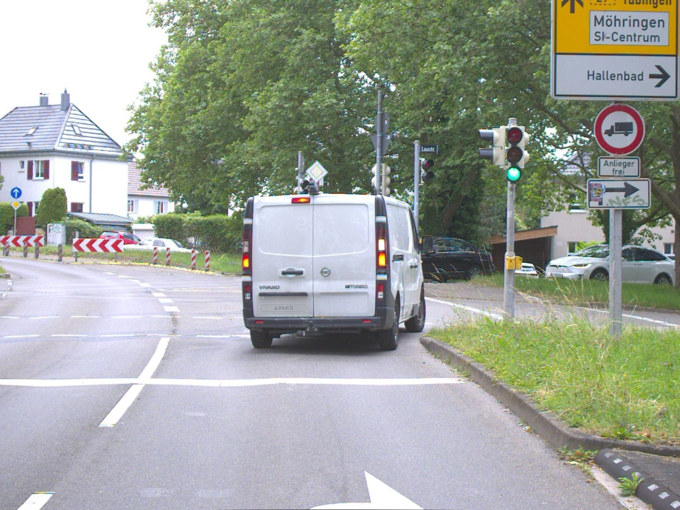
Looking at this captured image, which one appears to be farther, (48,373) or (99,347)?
(99,347)

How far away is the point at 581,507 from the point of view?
8211mm

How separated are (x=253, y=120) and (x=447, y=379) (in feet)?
122

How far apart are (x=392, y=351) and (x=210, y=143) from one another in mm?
41707

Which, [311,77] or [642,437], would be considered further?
[311,77]

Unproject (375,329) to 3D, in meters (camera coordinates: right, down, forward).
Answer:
(0.42, 0.87, 17.18)

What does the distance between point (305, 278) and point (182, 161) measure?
45.7 meters

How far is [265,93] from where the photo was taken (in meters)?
55.7

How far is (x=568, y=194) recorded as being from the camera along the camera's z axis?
73221mm

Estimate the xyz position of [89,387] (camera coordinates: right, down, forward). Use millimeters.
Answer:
(-2445, 1283, 14208)

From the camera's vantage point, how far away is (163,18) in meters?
66.6

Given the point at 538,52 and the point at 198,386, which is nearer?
the point at 198,386

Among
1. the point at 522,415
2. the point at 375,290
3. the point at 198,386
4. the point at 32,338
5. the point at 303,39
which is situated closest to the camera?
the point at 522,415

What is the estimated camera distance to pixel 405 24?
35.8 metres

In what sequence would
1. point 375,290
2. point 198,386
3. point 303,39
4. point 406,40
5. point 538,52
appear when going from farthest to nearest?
point 303,39 → point 406,40 → point 538,52 → point 375,290 → point 198,386

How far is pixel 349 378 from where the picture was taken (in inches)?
602

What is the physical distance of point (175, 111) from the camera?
6318cm

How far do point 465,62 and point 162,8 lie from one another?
34.2 m

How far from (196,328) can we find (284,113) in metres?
28.7

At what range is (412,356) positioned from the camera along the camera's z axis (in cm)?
1777

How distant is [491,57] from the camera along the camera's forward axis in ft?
116

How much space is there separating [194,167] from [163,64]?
28.1 feet

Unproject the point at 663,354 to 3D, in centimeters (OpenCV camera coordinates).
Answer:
(358, 109, 1615)
